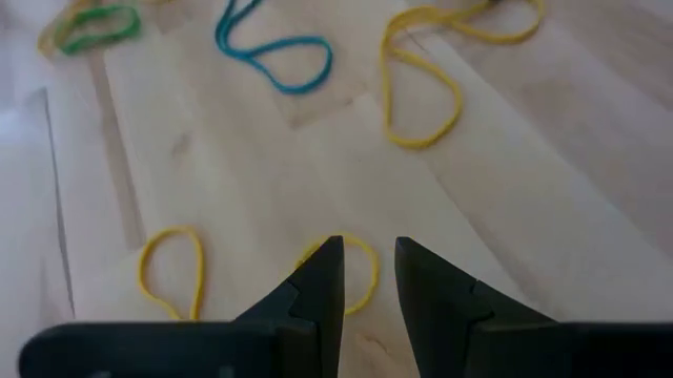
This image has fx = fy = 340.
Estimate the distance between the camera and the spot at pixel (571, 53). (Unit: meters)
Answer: 0.152
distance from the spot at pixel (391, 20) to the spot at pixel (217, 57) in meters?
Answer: 0.104
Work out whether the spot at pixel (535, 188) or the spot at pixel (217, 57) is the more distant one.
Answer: spot at pixel (217, 57)
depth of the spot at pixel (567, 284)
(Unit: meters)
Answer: 0.118
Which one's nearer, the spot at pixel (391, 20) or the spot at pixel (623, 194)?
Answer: spot at pixel (623, 194)
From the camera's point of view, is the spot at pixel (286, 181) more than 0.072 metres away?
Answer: Yes.
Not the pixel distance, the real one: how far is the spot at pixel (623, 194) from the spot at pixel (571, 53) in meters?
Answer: 0.069
